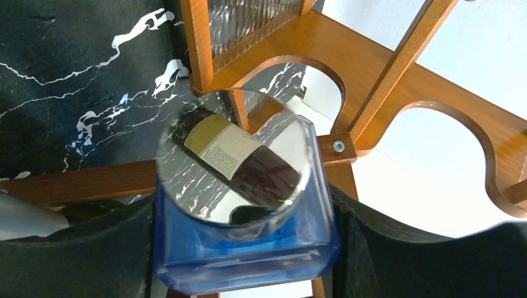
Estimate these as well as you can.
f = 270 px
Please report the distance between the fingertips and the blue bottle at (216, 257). 0.066 m
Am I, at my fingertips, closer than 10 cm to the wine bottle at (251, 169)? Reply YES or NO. YES
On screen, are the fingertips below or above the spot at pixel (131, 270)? above
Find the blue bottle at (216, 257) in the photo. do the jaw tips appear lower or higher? higher
